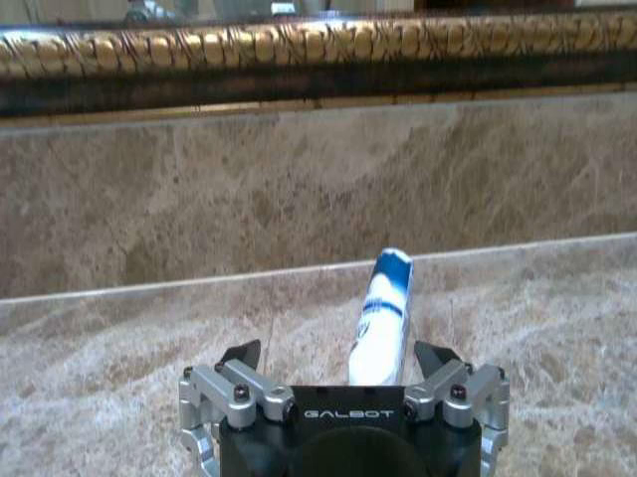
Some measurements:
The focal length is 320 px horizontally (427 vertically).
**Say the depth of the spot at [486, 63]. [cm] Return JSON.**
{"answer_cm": 29}

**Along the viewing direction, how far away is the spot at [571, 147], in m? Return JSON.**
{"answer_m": 0.33}

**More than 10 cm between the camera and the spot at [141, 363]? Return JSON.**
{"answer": true}

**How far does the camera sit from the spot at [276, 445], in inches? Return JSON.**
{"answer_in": 4}

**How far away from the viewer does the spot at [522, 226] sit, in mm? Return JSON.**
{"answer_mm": 352}

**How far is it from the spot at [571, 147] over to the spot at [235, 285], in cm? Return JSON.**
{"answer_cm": 36}

